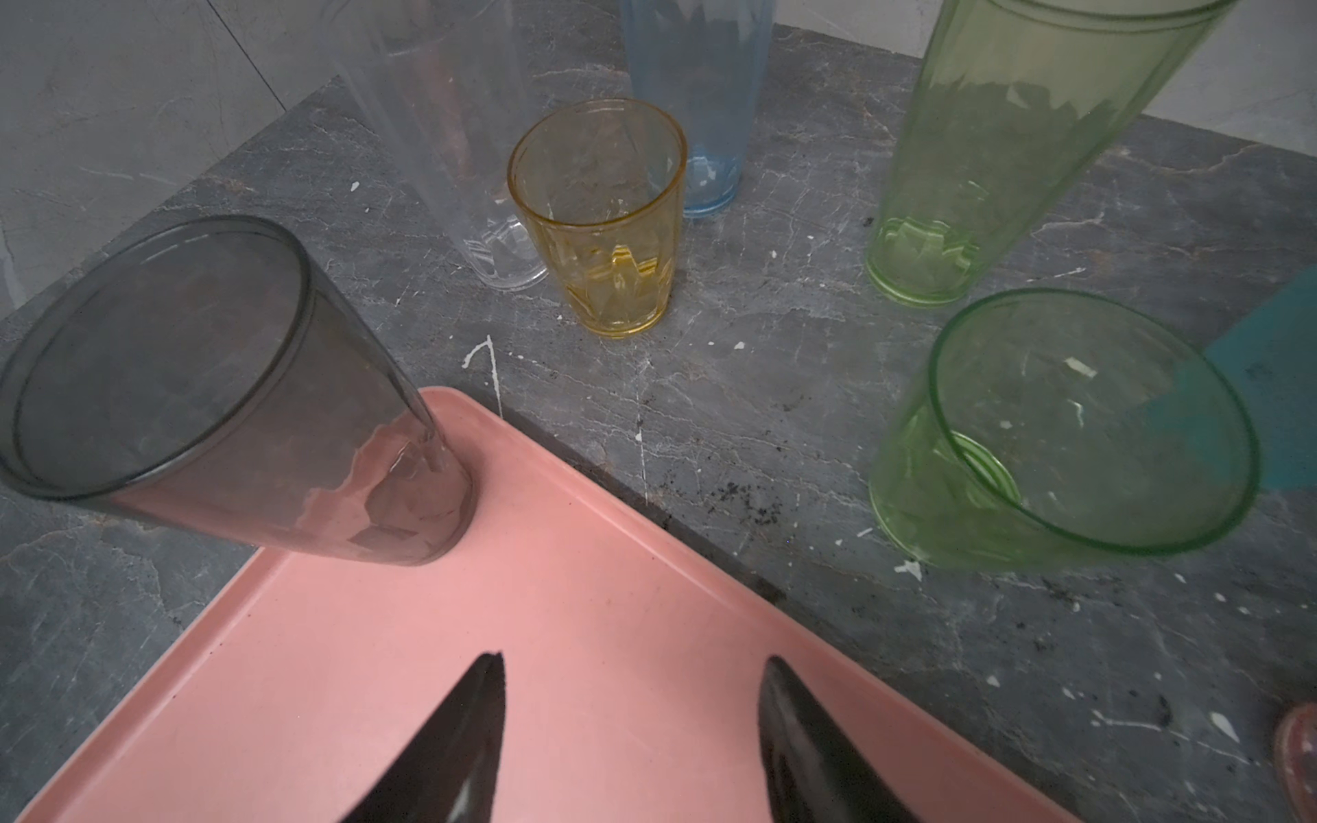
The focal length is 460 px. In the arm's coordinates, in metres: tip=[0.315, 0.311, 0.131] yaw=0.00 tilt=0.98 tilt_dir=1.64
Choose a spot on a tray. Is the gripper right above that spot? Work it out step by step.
Tray: pixel (290, 693)
Spot straight below the gripper: (652, 679)
Gap right in the picture ≈ -0.166 m
Gap up in the picture ≈ -0.003 m
Picture right, in the arm's axes = (cos(yaw), sin(yaw)) = (cos(0.00), sin(0.00)) = (1.000, 0.000)
Picture up, in the arm's axes = (-sin(yaw), cos(yaw)) = (0.000, 1.000)
Move = gap right × picture right + gap up × picture up = -0.166 × (1.000, 0.000) + (-0.003) × (0.000, 1.000) = (-0.166, -0.003) m
New position = tip + move = (0.315, 0.311) + (-0.166, -0.003) = (0.149, 0.308) m
Length of the move = √((-0.166)² + (-0.003)²) = 0.166 m
Lined up (within 0.02 m)? 0.166 ≥ 0.02, so no
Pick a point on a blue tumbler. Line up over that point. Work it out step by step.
Blue tumbler: pixel (697, 44)
Spot straight below the gripper: (652, 679)
Gap right in the picture ≈ 0.035 m
Gap up in the picture ≈ 0.248 m
Picture right, in the arm's axes = (cos(yaw), sin(yaw)) = (cos(0.00), sin(0.00)) = (1.000, 0.000)
Picture up, in the arm's axes = (-sin(yaw), cos(yaw)) = (0.000, 1.000)
Move = gap right × picture right + gap up × picture up = 0.035 × (1.000, 0.000) + 0.248 × (0.000, 1.000) = (0.035, 0.248) m
New position = tip + move = (0.315, 0.311) + (0.035, 0.248) = (0.350, 0.559) m
Length of the move = √(0.035² + 0.248²) = 0.250 m
Lined up before the move (within 0.02 m)? 0.250 ≥ 0.02, so no
